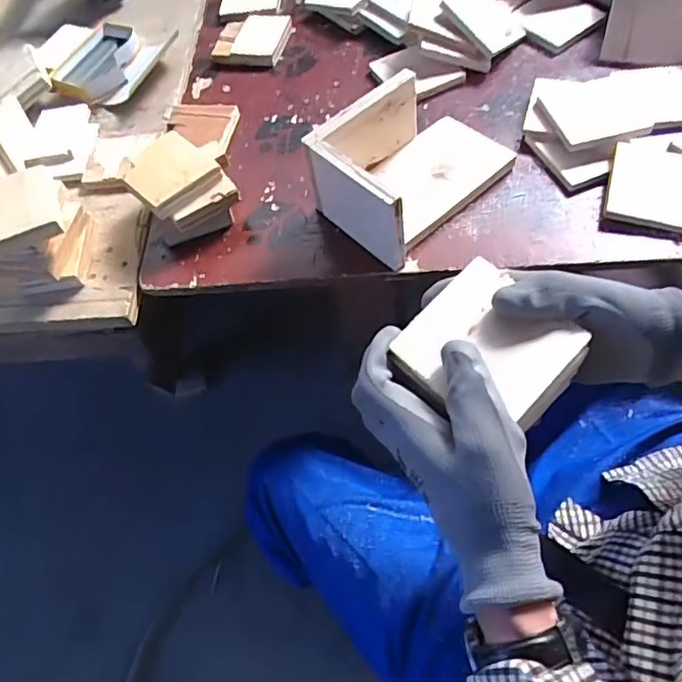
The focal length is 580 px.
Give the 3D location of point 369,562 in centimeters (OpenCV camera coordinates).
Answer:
(2.6, 20.6, 53.7)

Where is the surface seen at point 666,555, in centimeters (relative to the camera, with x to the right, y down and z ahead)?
(20.4, 13.4, 36.2)

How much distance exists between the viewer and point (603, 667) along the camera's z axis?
38.8 cm

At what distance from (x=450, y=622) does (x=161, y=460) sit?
116.7 cm

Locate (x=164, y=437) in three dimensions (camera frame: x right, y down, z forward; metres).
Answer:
(-0.456, 0.250, 1.492)

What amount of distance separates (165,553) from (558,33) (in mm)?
1454

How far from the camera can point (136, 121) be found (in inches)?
28.77

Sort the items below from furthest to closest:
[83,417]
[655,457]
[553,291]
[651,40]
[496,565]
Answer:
[83,417]
[651,40]
[655,457]
[553,291]
[496,565]

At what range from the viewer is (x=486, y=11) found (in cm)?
78.3

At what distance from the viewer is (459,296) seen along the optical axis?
0.378 meters

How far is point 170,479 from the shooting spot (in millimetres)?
1528

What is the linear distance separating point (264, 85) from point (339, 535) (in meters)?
0.571

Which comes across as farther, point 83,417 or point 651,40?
point 83,417

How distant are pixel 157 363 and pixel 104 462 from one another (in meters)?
0.488

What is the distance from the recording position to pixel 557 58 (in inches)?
28.37

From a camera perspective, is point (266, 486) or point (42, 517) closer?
point (266, 486)

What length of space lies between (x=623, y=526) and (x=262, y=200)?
47.9 cm

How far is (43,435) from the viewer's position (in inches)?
54.87

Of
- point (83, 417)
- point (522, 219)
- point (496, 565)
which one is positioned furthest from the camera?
point (83, 417)

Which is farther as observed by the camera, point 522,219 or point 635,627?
point 522,219

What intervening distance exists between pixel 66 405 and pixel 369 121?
3.656 ft

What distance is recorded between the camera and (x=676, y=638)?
33.9cm

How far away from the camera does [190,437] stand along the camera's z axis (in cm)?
151.5
